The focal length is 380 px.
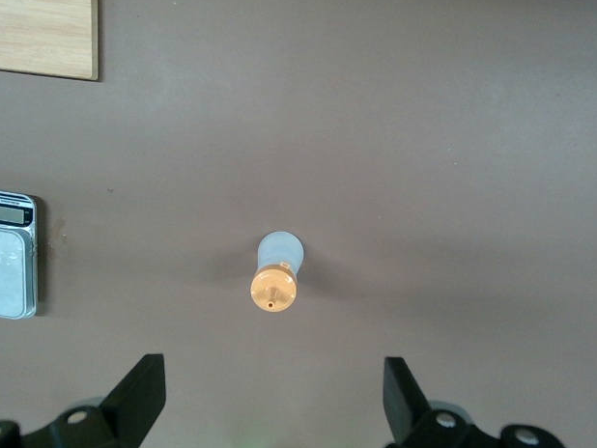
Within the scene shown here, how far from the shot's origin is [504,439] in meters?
0.096

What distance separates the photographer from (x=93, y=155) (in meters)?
0.565

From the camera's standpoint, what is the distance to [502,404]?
628 millimetres

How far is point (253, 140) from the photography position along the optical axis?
551mm

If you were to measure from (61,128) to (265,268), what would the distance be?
1.276 ft

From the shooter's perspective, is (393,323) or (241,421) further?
(241,421)

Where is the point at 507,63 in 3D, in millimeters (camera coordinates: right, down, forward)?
(291, -224, 516)

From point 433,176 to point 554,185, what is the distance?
7.18 inches

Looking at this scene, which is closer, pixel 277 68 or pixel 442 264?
pixel 277 68

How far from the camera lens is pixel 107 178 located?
57.2cm

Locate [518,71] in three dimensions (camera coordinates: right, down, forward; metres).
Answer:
(0.307, -0.213, 0.517)

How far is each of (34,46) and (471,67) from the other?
61.0 cm

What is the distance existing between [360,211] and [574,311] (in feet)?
1.256

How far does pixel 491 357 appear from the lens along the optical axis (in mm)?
610

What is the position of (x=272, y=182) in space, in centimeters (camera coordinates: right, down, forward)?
(-3.8, -6.3, 56.3)

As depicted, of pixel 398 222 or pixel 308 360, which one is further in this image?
pixel 308 360

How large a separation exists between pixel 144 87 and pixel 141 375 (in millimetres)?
509

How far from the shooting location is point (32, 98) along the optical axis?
55.1 centimetres

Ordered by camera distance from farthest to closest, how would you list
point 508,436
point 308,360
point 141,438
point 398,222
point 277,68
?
point 308,360 > point 398,222 > point 277,68 > point 141,438 > point 508,436

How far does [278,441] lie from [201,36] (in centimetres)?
67.6

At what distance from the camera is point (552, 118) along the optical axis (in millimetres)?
529

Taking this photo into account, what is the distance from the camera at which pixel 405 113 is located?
1.755ft

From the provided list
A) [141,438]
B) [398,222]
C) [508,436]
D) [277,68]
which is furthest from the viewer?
[398,222]
